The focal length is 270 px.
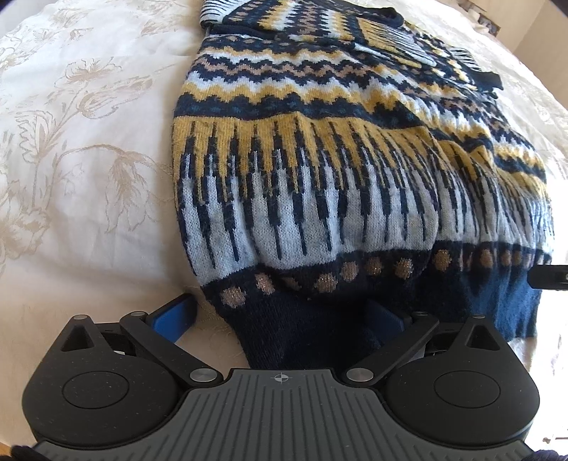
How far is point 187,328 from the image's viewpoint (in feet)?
0.394

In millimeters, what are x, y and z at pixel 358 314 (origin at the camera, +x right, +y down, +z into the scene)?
(38, 39, 131)

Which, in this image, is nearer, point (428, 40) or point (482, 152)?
point (482, 152)

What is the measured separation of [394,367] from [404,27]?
1.554ft

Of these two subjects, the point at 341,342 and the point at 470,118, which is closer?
the point at 341,342

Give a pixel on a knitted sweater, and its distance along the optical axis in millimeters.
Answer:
(320, 177), 121 millimeters

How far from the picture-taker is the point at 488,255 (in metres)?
0.135

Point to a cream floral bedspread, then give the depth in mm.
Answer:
(89, 160), 115 mm

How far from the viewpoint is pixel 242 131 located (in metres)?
0.135

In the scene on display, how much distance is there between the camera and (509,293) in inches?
6.11

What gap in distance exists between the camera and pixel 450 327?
0.080m

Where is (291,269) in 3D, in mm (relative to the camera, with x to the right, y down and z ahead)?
(3, 14, 117)

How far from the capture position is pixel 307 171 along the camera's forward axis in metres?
0.121

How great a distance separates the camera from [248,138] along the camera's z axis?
13.2 centimetres

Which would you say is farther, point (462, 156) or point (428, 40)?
point (428, 40)

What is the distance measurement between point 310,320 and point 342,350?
0.026 metres

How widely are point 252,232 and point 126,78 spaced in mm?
154

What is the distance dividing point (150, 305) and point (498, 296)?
0.731ft

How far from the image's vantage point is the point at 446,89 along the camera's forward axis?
0.219m
